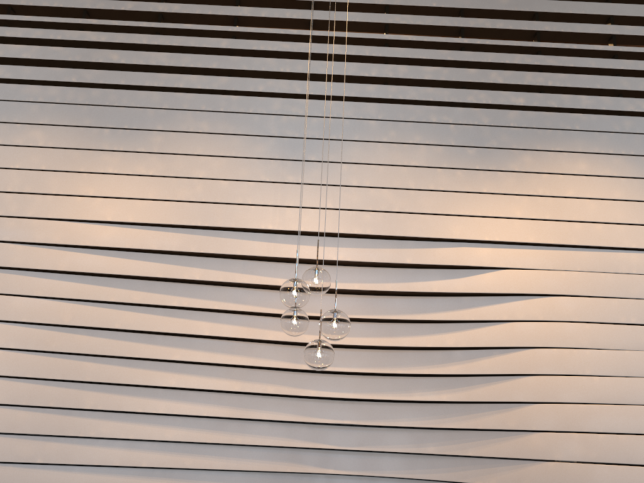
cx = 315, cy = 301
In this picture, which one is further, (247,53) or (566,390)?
(247,53)

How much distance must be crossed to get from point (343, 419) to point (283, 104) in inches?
92.5

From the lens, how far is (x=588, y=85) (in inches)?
163

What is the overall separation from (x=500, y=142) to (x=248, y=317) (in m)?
2.22

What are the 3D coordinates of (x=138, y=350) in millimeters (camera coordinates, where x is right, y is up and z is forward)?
(-1213, -337, 3801)

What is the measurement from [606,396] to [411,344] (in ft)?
4.14

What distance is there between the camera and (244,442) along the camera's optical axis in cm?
397

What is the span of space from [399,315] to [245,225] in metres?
1.24

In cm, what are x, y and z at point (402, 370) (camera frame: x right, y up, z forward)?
(62, -49, 393)

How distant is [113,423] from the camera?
12.3 ft

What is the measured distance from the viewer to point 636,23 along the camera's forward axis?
4461mm

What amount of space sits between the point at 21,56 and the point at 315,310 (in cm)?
290

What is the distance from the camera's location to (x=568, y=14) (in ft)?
14.4

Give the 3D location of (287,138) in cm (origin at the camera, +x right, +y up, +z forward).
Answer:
(-20, 118, 399)

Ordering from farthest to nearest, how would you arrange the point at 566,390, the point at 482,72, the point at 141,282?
the point at 482,72
the point at 141,282
the point at 566,390

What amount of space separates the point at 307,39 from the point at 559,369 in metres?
3.06

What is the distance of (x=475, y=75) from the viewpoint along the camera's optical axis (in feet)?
13.6

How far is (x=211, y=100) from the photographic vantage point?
4.06m

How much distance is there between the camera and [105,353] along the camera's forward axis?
3755 mm

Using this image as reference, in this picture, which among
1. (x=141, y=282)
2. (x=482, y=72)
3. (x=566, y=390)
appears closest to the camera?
(x=566, y=390)

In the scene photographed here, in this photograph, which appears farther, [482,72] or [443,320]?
[482,72]

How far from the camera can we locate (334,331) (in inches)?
114

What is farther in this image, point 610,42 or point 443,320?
point 610,42
